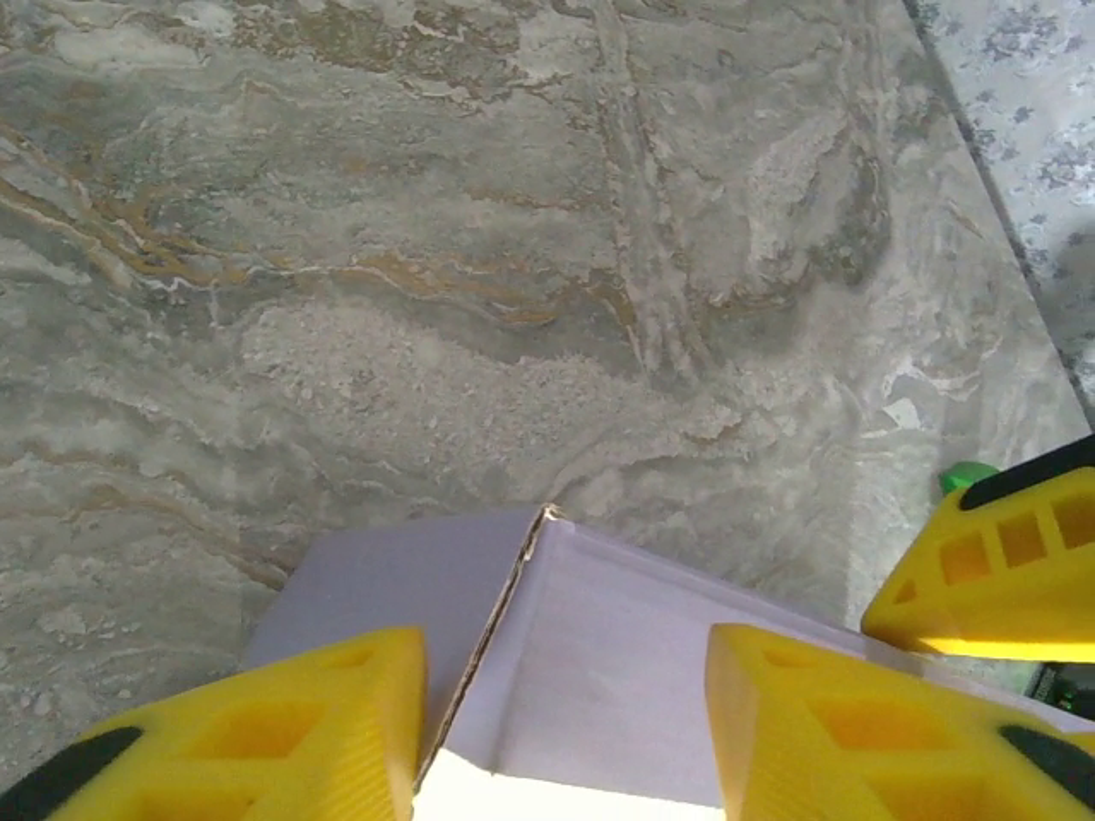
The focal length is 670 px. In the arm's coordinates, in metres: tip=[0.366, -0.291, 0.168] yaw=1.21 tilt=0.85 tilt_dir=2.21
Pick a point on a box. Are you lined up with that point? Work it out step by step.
Box: pixel (568, 633)
Going straight down, the gripper lands at: (544, 659)
Offset right in the picture ≈ 0.005 m
Offset up in the picture ≈ 0.004 m
Picture right, in the arm's axes = (cos(yaw), sin(yaw)) = (cos(1.21), sin(1.21)) = (0.353, 0.936)
Picture up, in the arm's axes = (-sin(yaw), cos(yaw)) = (-0.936, 0.353)
Move = offset right * picture right + offset up * picture up = 0.005 * (0.353, 0.936) + 0.004 * (-0.936, 0.353) = (-0.002, 0.006) m
New position = tip + move = (0.366, -0.291) + (-0.002, 0.006) = (0.364, -0.285) m
Distance to move = sqrt((-0.002)^2 + 0.006^2) = 0.006 m
Lined up (within 0.02 m)? 0.006 < 0.02, so yes
